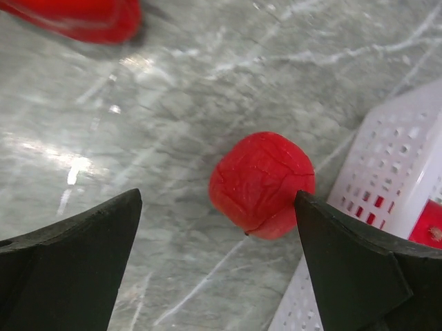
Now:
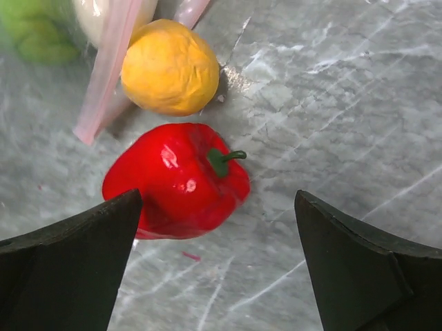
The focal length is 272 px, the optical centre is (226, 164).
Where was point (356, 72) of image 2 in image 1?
[251, 78]
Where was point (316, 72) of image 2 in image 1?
[214, 77]
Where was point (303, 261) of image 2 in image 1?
[221, 261]
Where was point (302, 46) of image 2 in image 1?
[197, 51]
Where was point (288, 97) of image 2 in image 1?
[189, 104]
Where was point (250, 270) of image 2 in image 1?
[170, 282]
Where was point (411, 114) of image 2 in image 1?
[302, 115]
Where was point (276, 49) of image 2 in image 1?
[171, 53]
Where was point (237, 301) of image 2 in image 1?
[162, 313]
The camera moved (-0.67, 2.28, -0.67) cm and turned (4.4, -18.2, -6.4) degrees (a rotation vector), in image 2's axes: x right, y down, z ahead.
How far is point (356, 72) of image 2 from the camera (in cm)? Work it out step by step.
In image 1: (251, 78)
Lens distortion: small
With the camera's turn undone = (251, 78) rotated by (-4.4, 18.2, 6.4) degrees = (352, 103)
Shift in y = 103 - 72 = 31 px
Pixels from centre = 103 - 164 = -61 px
Depth = (focal length × move down - pixels from centre × move ahead) / shift = (272 × 2.28 - (-61) × (-0.67)) / 31 = (620.16 - 40.87) / 31 = 579.29 / 31 = 18.7 cm
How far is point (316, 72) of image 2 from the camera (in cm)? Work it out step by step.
In image 1: (214, 77)
Lens distortion: small
With the camera's turn undone = (214, 77) rotated by (-4.4, 18.2, 6.4) degrees = (311, 101)
Shift in y = 101 - 72 = 29 px
Pixels from centre = 101 - 164 = -63 px
Depth = (focal length × move down - pixels from centre × move ahead) / shift = (272 × 2.28 - (-63) × (-0.67)) / 29 = (620.16 - 42.21) / 29 = 577.95 / 29 = 19.9 cm
